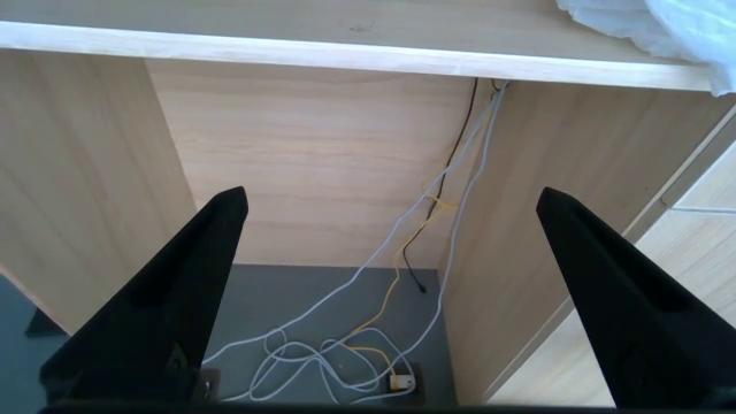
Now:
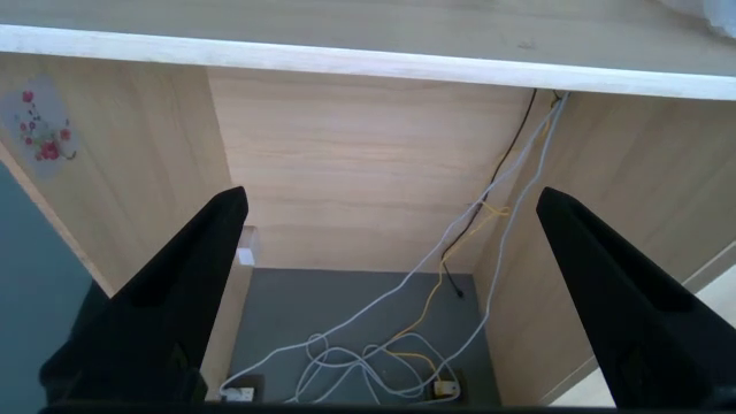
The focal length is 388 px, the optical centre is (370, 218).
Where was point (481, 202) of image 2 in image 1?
[430, 196]
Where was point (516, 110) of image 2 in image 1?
[461, 102]
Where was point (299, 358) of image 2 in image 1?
[255, 352]
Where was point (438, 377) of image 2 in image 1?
[393, 371]
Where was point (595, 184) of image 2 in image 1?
[526, 175]
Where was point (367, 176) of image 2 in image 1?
[319, 170]
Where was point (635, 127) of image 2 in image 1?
[557, 116]
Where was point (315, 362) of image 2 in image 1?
[272, 357]
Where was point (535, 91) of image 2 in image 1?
[476, 82]
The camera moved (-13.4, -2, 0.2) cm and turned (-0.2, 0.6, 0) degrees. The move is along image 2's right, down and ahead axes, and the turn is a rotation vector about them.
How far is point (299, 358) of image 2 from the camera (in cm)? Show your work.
Match in image 1: (255, 352)
Lens distortion: small
With the camera's turn undone = (255, 352) rotated by (0.2, -0.6, 0) degrees = (251, 351)
Parallax in x = 251 - 299 = -48 px
Pixels from centre = 251 - 370 = -119 px
Depth = (focal length * move right - pixels from centre * move ahead) / parallax = (388 * (-13.4) - (-119) * 0.2) / (-48) = (-5199.2 - (-23.8)) / (-48) = -5175.4 / (-48) = 107.8 cm
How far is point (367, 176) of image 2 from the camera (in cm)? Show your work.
Match in image 1: (319, 170)
Lens distortion: small
With the camera's turn undone = (319, 170) rotated by (0.2, -0.6, 0) degrees = (315, 169)
Parallax in x = 315 - 367 = -52 px
Pixels from centre = 315 - 370 = -55 px
Depth = (focal length * move right - pixels from centre * move ahead) / parallax = (388 * (-13.4) - (-55) * 0.2) / (-52) = (-5199.2 - (-11)) / (-52) = -5188.2 / (-52) = 99.8 cm
